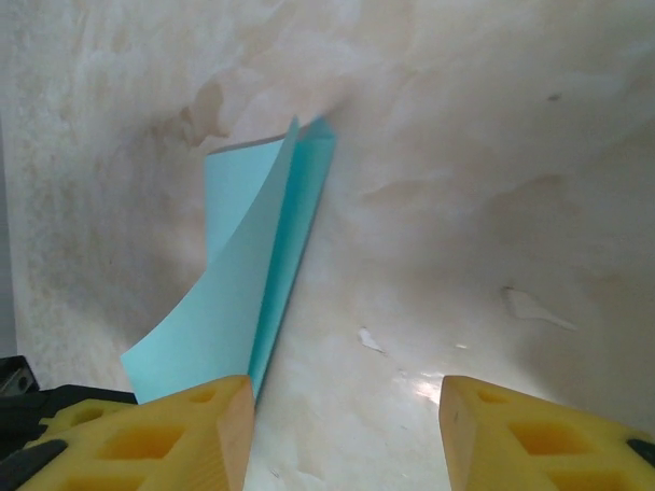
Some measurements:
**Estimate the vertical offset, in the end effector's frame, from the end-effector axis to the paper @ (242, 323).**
23 mm down.

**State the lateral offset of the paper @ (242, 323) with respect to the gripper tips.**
38 mm to the left.

